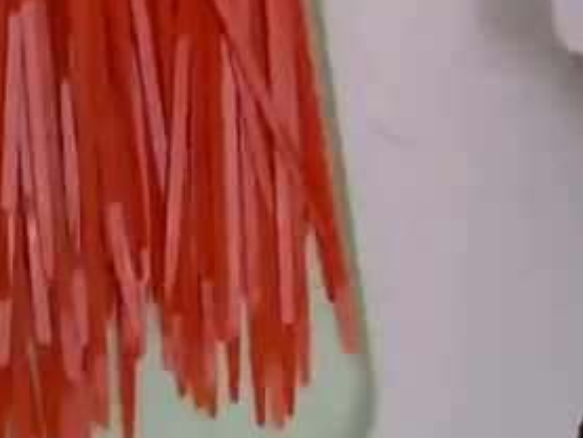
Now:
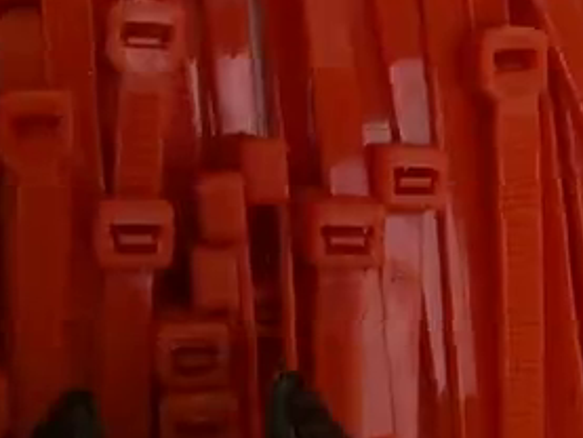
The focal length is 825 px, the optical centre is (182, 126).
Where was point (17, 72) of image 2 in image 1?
out of view
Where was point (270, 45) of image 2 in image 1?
out of view
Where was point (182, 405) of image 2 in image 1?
out of view
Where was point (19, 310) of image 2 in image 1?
out of view
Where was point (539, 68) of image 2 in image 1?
out of view
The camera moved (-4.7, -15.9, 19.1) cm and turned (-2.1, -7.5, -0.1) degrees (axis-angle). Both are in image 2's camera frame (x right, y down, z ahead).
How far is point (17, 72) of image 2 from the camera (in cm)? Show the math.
Match in image 1: out of view, so can't triangulate
Depth ≈ 9.7 cm
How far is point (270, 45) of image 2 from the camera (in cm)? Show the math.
Match in image 1: out of view, so can't triangulate
Depth ≈ 10.7 cm
